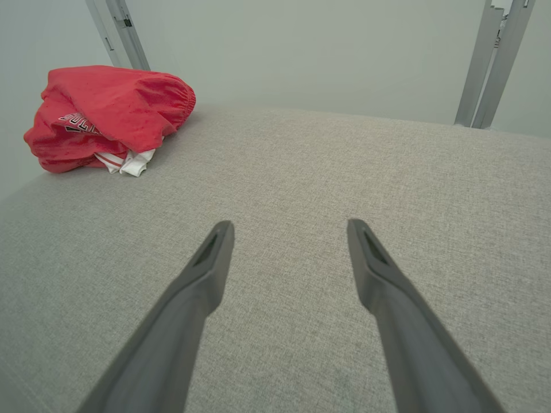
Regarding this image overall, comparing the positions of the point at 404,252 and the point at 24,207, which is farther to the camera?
the point at 24,207

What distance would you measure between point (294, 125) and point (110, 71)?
0.270m

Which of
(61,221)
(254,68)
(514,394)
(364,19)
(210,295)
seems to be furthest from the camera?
(254,68)

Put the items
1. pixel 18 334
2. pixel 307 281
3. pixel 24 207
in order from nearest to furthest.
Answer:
pixel 307 281 → pixel 18 334 → pixel 24 207

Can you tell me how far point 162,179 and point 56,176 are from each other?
0.198 meters

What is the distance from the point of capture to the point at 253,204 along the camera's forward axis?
28.9 centimetres

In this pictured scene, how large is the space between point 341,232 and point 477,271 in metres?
0.102

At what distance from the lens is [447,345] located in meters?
0.061

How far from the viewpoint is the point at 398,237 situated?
232 mm

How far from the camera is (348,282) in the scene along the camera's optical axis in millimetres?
209

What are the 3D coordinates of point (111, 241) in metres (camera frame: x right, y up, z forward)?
(-0.166, -0.035, 0.288)

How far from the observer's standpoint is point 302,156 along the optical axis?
0.345 m

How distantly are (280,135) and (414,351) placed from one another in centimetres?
36.0

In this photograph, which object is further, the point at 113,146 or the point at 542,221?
the point at 113,146

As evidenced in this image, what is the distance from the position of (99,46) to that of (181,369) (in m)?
1.020

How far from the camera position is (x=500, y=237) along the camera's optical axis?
0.714 feet

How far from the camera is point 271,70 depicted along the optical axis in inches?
30.53

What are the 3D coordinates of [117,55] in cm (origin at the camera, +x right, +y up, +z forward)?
(-48.5, 46.4, 86.3)

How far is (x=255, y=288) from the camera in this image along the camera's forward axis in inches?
8.63

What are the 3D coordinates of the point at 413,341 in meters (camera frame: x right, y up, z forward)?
(0.032, -0.031, 0.064)

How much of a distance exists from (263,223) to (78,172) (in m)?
0.314

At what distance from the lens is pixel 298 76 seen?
75.0 cm

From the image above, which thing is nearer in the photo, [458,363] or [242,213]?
[458,363]
